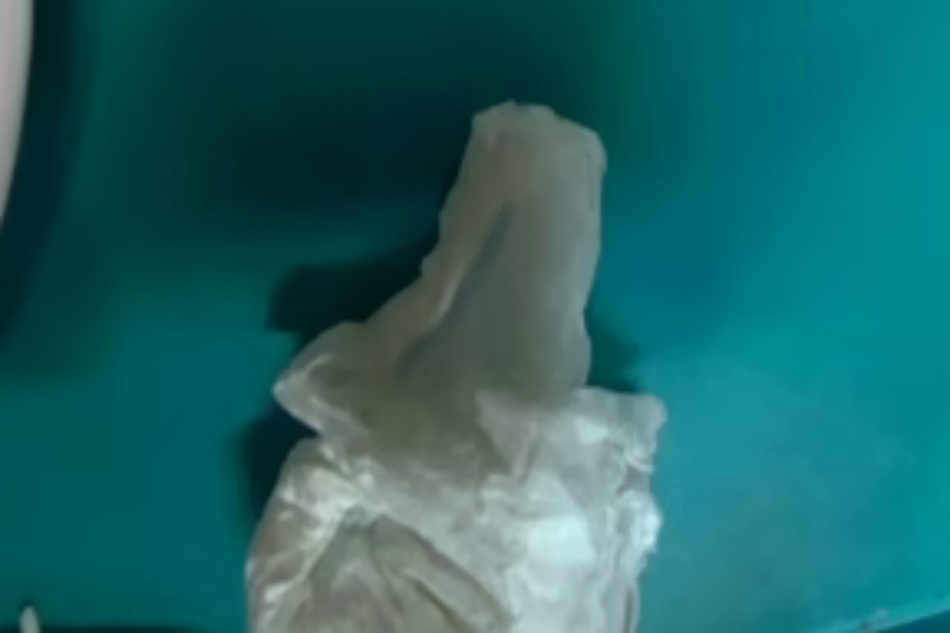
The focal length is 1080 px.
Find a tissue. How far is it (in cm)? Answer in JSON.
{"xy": [456, 529], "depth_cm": 11.3}
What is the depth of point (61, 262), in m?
0.117
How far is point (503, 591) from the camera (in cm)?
11.4
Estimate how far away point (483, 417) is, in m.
0.111
